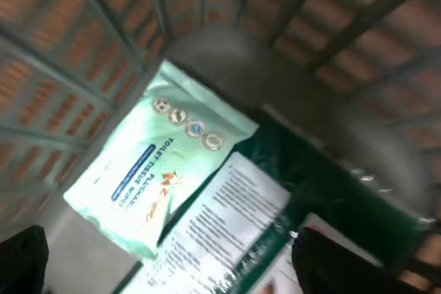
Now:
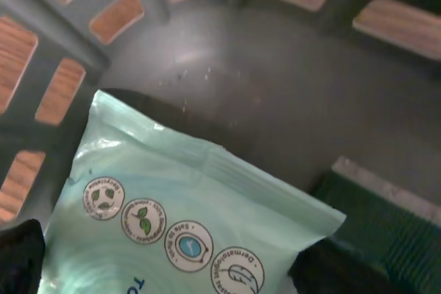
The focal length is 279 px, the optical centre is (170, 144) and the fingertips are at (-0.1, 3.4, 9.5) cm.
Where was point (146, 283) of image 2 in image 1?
[174, 140]
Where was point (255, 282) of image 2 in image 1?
[219, 144]
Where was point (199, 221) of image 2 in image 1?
[201, 119]
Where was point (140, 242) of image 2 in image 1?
[175, 123]
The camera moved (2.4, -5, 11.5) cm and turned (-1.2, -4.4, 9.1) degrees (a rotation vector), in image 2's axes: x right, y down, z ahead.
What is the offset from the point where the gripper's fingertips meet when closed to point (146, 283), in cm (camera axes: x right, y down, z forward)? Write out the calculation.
Match in image 1: (174, 140)
Lens distortion: small
With the camera's turn undone = (174, 140) rotated by (1.2, 4.4, -9.1) degrees = (194, 132)
Shift in y = 132 - 283 = -151 px
Pixels from centre = 132 - 144 = -12 px
Depth = (focal length * move down - pixels from centre * move ahead) / shift = (279 * (-5) - (-12) * 11.5) / (-151) = (-1395 - (-138)) / (-151) = -1257 / (-151) = 8.3 cm
Right of the camera = (x - centre x) * depth / focal length = (146 - 170) * 8.3 / 279 = -0.7 cm
Down from the camera = (y - centre y) * depth / focal length = (283 - 144) * 8.3 / 279 = 4.1 cm
From the fingertips = (right, down, depth) - fingertips = (-0.7, 4.1, 8.3) - (-0.1, 3.4, 9.5) = (-0.6, 0.7, -1.2) cm
Between the fingers? yes
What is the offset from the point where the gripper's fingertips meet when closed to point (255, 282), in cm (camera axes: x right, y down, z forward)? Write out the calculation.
Match in image 1: (219, 144)
Lens distortion: small
With the camera's turn undone = (219, 144) rotated by (1.2, 4.4, -9.1) degrees = (240, 129)
Shift in y = 129 - 282 = -153 px
Pixels from centre = 129 - 144 = -15 px
Depth = (focal length * move down - pixels from centre * move ahead) / shift = (279 * (-5) - (-15) * 11.5) / (-153) = (-1395 - (-172.5)) / (-153) = -1222.5 / (-153) = 8.0 cm
Right of the camera = (x - centre x) * depth / focal length = (255 - 170) * 8.0 / 279 = 2.4 cm
Down from the camera = (y - centre y) * depth / focal length = (282 - 144) * 8.0 / 279 = 4.0 cm
From the fingertips = (right, down, depth) - fingertips = (2.4, 4.0, 8.0) - (-0.1, 3.4, 9.5) = (2.5, 0.6, -1.5) cm
Between the fingers? maybe
